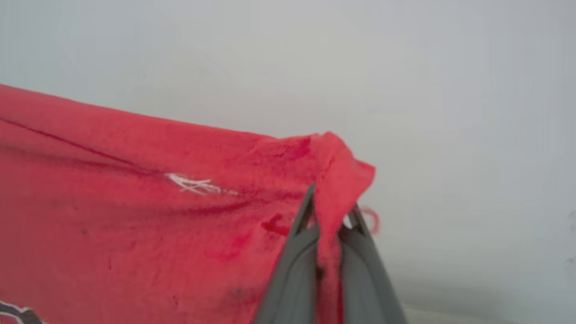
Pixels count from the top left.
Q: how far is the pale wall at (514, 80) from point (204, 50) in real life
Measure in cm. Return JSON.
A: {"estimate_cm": 42.7}
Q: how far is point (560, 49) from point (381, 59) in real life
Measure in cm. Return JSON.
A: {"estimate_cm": 21.7}
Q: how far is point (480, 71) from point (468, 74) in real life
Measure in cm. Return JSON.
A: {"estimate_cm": 1.4}
